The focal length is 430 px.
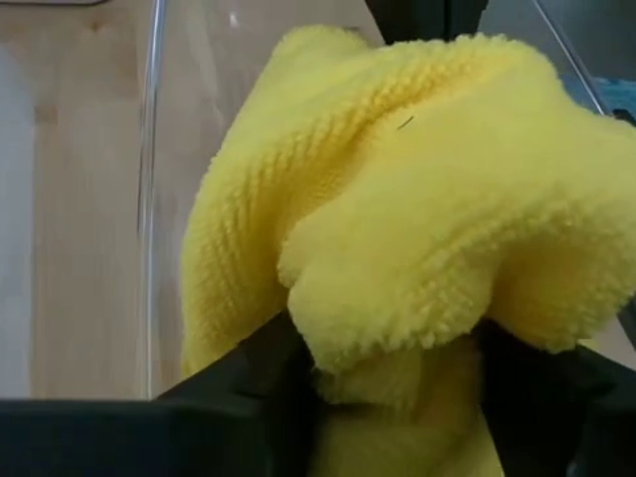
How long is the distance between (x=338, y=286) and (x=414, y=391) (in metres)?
0.026

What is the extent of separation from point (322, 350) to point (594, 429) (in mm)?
42

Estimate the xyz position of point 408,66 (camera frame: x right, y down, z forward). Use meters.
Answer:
(0.018, -0.033, 0.082)

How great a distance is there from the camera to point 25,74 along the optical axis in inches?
10.80

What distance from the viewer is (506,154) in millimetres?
69

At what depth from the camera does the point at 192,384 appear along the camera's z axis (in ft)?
0.209

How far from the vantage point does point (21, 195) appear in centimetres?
23.4

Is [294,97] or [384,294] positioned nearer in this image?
[384,294]

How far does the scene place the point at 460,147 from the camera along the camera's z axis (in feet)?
0.238

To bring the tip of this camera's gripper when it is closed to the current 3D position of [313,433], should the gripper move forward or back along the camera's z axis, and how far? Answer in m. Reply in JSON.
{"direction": "back", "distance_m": 0.021}

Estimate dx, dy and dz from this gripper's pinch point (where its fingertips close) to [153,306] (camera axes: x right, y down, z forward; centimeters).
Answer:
(-9.6, 1.2, 9.9)

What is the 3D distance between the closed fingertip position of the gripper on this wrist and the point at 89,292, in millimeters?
162

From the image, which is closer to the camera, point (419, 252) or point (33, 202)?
point (419, 252)

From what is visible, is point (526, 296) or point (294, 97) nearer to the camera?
point (526, 296)

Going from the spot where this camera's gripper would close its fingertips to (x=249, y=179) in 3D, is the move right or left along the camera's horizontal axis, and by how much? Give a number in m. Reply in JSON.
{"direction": "left", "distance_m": 0.032}

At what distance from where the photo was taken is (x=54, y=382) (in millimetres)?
190

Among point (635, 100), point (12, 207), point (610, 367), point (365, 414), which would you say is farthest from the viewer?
point (635, 100)

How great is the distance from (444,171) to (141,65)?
26.8 centimetres

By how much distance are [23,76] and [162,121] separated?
93 mm

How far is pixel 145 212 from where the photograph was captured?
23.1 cm

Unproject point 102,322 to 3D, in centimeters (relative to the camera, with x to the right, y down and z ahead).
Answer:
(-9.8, 3.8, 20.3)

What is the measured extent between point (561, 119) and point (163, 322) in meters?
0.184

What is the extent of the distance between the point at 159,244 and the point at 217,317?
137 mm

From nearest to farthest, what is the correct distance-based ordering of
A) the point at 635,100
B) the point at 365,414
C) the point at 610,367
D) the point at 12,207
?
1. the point at 610,367
2. the point at 365,414
3. the point at 12,207
4. the point at 635,100

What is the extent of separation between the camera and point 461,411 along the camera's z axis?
3.37 inches

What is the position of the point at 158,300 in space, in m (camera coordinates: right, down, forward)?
(-0.075, 0.029, 0.209)

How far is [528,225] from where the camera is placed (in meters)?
0.065
